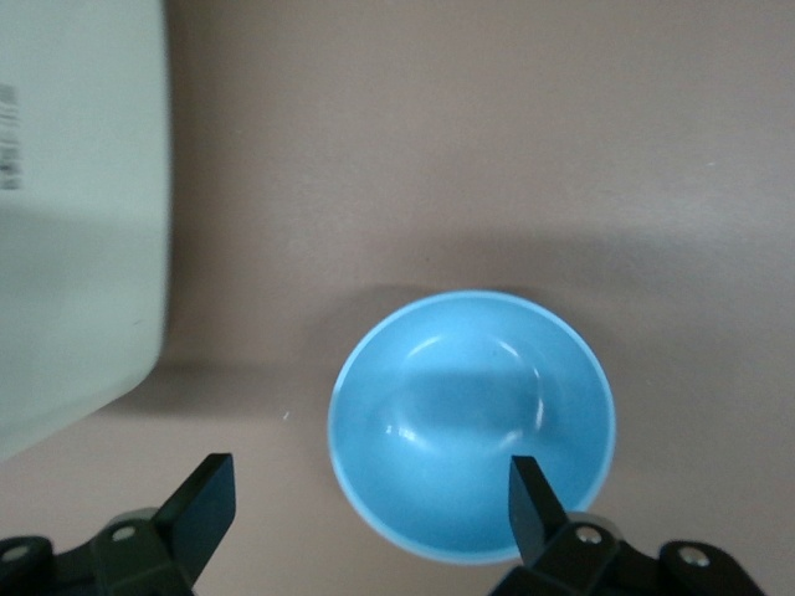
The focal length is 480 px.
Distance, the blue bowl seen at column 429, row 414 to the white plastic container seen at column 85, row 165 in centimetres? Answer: The distance is about 19.6 centimeters.
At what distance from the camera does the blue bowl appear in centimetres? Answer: Looks like 26.7 centimeters.
